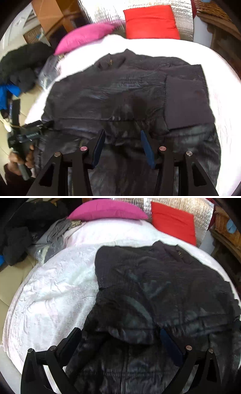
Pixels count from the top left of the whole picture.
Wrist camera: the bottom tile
Weighing the surface at 61,323 against the white bedcover near 57,288 for camera distance, the nearer is the surface at 61,323.
From where the picture was taken, the large black jacket near 158,291 is about 13.3 cm away.
The surface at 156,312 sits 11.9 cm from the camera.
